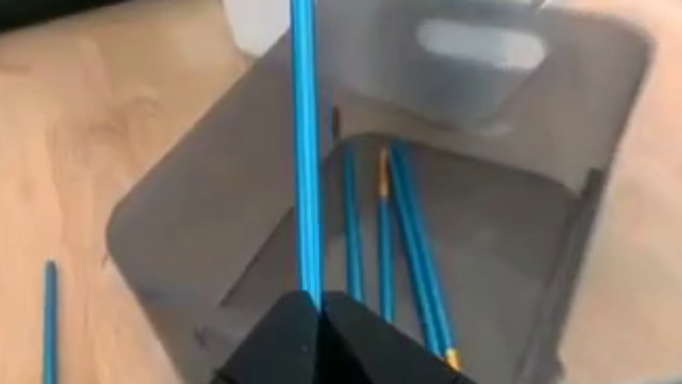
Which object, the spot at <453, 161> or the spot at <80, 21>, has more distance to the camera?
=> The spot at <80, 21>.
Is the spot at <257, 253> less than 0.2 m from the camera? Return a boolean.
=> False
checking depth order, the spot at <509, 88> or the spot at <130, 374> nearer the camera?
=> The spot at <130, 374>.
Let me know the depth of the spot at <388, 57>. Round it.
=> 0.35 m.
